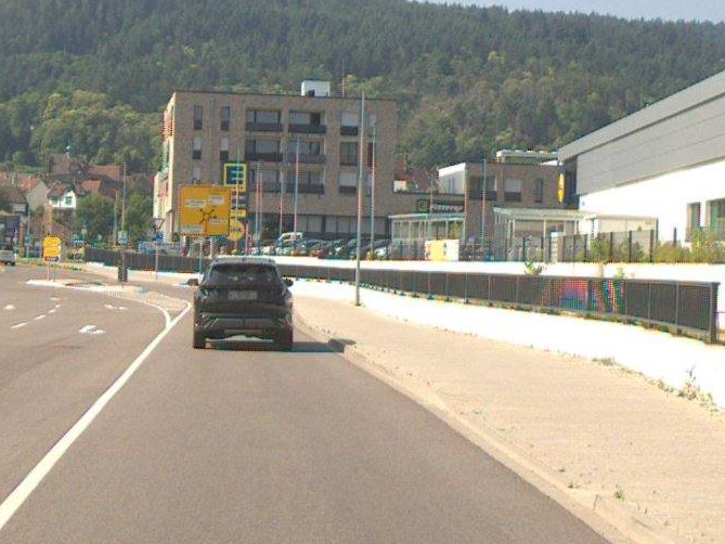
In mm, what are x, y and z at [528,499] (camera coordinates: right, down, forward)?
(1133, 1489, 12131)

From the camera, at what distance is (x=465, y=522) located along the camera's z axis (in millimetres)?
11001

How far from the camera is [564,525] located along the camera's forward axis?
36.0 ft

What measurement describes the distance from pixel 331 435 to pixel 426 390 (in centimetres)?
474

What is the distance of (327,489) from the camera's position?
12.5 meters

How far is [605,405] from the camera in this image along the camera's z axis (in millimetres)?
19830

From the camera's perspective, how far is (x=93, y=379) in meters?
24.3

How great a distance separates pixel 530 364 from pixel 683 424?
10239 millimetres

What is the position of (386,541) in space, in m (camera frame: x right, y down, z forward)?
(0.14, 1.48, 10.15)

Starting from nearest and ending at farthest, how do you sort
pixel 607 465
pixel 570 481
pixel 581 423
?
pixel 570 481 → pixel 607 465 → pixel 581 423

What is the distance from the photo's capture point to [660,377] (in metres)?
23.7

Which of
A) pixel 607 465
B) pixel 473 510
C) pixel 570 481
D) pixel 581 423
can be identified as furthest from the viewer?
pixel 581 423

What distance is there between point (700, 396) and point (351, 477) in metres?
8.24

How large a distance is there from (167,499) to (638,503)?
3.10 m

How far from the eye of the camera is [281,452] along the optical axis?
48.9 ft

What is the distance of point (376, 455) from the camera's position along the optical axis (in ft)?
48.9

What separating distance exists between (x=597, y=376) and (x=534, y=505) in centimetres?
1342

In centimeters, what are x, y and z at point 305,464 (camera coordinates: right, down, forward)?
(-46, 146, 1395)

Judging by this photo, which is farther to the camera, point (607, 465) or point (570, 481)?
point (607, 465)

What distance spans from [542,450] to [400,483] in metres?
2.62

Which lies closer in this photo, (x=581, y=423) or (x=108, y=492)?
(x=108, y=492)

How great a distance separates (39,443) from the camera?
15.2m
